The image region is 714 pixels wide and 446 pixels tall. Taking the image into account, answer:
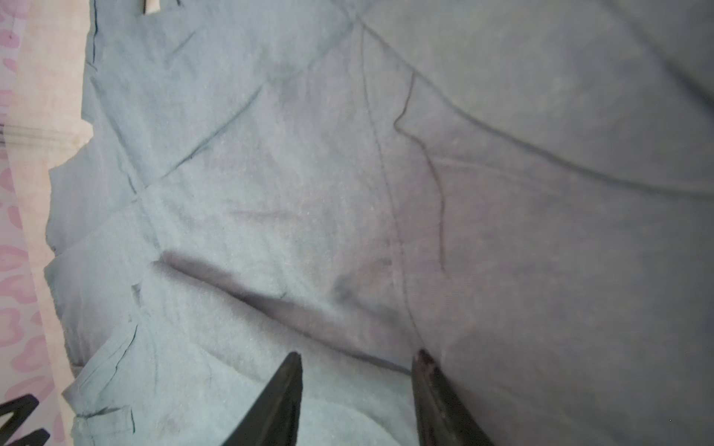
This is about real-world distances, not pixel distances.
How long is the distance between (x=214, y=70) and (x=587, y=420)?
0.226m

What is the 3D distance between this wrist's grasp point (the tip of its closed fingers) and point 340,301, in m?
0.030

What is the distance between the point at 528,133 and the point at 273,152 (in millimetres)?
110

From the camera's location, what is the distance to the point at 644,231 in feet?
0.226

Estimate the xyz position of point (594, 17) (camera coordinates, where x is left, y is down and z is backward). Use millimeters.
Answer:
(-67, -55, -70)

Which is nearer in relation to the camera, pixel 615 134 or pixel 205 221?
pixel 615 134

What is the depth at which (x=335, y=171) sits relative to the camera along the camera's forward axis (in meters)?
0.114

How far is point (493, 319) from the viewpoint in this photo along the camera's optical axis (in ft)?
0.294

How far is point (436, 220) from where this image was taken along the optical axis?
9.6cm

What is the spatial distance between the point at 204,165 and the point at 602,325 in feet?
0.670

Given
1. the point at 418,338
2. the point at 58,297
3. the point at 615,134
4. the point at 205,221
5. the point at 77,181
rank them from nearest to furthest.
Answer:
the point at 615,134 → the point at 418,338 → the point at 205,221 → the point at 77,181 → the point at 58,297

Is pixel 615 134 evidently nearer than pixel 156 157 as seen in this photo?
Yes

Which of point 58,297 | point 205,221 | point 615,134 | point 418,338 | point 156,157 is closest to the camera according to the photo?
point 615,134

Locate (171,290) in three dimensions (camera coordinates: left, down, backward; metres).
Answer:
(0.127, 0.043, -0.173)

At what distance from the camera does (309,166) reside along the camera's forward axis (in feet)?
0.393

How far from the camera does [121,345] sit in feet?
0.808

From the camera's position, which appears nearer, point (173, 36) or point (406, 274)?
point (406, 274)

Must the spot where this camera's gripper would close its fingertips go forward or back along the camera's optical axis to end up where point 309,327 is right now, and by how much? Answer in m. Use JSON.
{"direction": "forward", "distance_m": 0.035}

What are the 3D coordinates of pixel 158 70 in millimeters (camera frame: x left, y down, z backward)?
(144, -106, -183)

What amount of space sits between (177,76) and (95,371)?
327 mm

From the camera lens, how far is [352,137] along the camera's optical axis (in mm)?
109

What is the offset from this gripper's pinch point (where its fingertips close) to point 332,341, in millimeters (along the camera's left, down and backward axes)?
(10, 3, -29)

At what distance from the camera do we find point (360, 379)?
11.7 cm

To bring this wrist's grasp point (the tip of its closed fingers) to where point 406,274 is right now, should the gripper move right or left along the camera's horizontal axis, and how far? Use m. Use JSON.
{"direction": "right", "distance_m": 0.022}

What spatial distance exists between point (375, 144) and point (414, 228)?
1.43 inches

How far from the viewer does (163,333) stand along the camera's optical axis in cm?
19.8

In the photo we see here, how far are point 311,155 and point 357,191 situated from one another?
0.029 m
